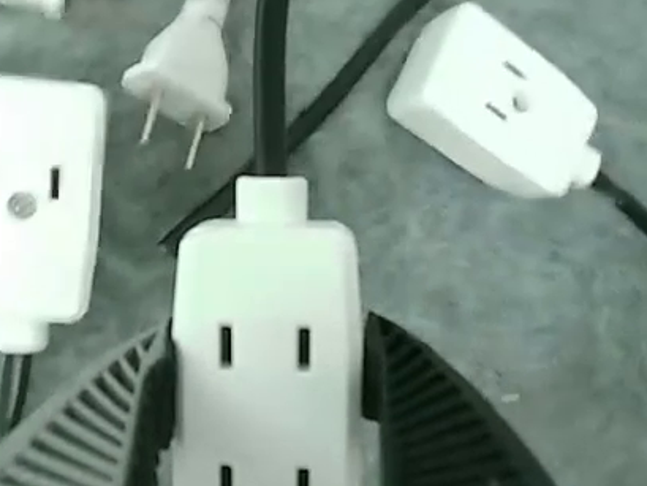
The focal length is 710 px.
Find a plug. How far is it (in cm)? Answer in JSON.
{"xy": [475, 92], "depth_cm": 17.4}
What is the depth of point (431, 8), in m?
0.198
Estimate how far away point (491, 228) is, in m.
0.194
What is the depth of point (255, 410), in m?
0.112
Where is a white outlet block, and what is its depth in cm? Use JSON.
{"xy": [268, 330], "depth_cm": 11.2}
